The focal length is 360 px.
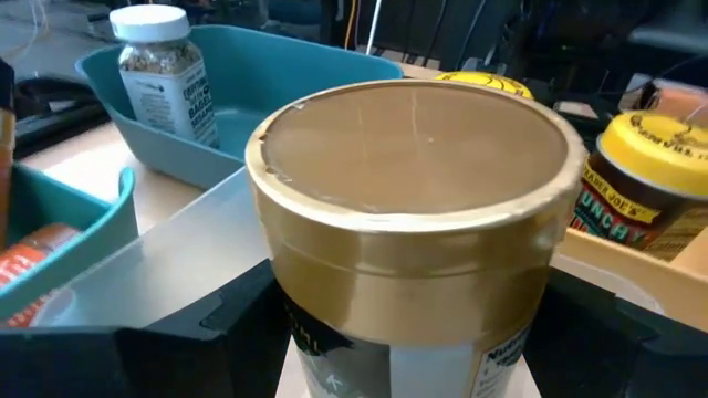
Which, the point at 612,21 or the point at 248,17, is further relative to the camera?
the point at 248,17

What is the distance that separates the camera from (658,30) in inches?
20.10

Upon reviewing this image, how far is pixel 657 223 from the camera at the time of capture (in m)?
0.143

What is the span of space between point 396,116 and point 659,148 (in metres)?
0.116

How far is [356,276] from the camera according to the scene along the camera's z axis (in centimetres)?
5.5

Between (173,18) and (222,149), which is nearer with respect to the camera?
(173,18)

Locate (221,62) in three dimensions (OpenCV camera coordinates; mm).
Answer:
(-129, -134, 339)

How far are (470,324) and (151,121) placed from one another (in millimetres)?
271

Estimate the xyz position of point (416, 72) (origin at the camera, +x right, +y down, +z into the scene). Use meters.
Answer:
(0.083, -0.184, 0.502)

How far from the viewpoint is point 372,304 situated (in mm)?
58

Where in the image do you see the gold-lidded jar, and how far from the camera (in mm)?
[415,221], 48 mm

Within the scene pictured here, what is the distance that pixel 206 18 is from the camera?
8.803 feet

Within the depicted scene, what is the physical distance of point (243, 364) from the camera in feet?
0.214

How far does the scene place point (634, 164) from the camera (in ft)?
0.455

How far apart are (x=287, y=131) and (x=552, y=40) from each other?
0.304 meters

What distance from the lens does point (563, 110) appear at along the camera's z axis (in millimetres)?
391

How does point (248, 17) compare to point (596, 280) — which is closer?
point (596, 280)
